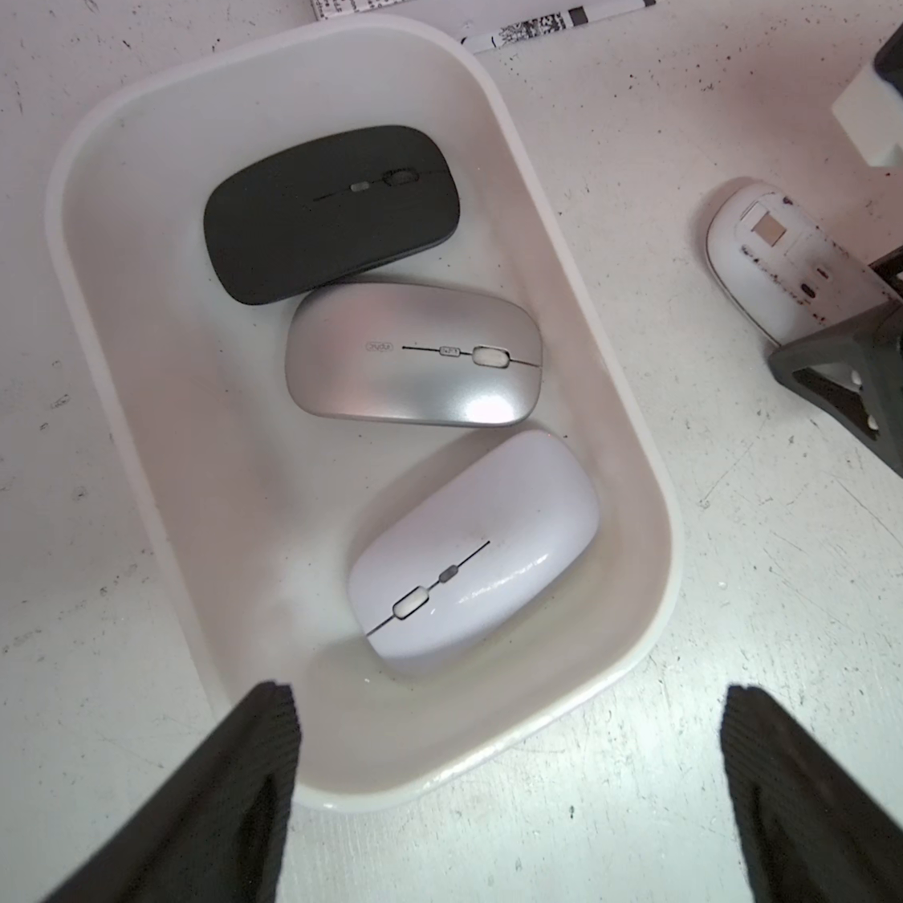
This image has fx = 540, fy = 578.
How far must the end effector move forward until its tips are level with the white mouse at <485, 543>? Give it in metres. No need to be exact. Just the number.
0.11

How far must the end effector move forward until its tips are level with the white storage box at <270, 490>? Give it in metres. No need to be exact. Just the number.
0.13

How far must the end effector move forward until its tips are level with the silver mouse at <393, 352>? Give it in metres. No need to be exact. Just the number.
0.15

How far must the end effector move forward until its tips are level with the black mouse at <351, 202>? Give it in metres. No need to be exact. Just the number.
0.19

Horizontal alignment with the black mouse at <351, 202> requires moving which way, left or right?
left

Which way should I jog the tool to line it up with the white storage box at <270, 490>, left or right?
left

Is the robot's tool lined up with the white mouse at <485, 543>, allowing 0.03 metres of error? (Y/N)
N

Sideways and up-down adjustment to point the claw at the silver mouse at <393, 352>? Give it in metres. No need to be exact. Just the number. Use signs: + is right and down.
(-0.06, -0.01)

